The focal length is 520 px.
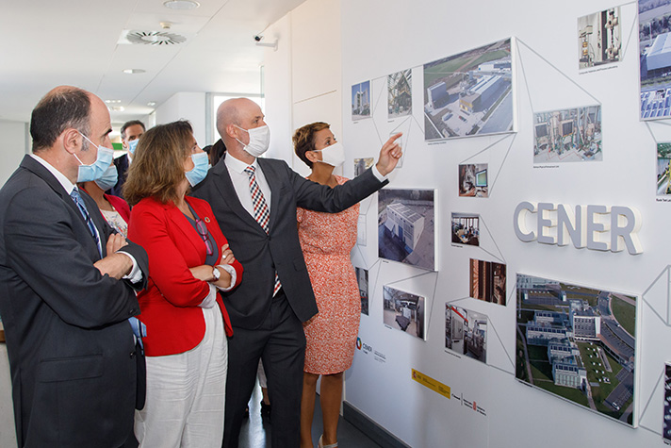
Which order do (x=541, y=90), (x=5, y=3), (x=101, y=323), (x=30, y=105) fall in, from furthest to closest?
1. (x=30, y=105)
2. (x=5, y=3)
3. (x=541, y=90)
4. (x=101, y=323)

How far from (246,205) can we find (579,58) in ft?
5.03

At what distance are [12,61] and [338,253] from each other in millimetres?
5993

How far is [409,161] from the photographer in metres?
2.81

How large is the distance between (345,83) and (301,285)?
1.54m

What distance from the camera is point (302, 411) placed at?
3010 mm

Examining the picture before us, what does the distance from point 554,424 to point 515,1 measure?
1688mm

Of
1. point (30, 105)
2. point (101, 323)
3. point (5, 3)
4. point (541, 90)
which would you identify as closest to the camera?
point (101, 323)

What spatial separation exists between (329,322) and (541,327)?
1199 millimetres

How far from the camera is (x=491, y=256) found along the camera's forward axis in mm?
2291

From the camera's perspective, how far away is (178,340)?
1.99 meters

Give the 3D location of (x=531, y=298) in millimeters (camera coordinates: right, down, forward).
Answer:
(780, 297, 2078)

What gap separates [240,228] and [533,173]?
51.7 inches

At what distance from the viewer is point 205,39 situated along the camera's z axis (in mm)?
5578

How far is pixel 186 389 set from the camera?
2.02 meters

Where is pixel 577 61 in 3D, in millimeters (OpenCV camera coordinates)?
(865, -580, 1866)

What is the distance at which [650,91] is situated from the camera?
5.37 ft

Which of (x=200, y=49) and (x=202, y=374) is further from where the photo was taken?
(x=200, y=49)

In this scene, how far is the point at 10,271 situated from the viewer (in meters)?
1.52

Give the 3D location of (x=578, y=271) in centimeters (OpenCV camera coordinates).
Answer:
(88, 17, 189)

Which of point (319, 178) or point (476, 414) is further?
point (319, 178)

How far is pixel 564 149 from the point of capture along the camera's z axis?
193 centimetres

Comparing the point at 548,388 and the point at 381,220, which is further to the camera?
the point at 381,220
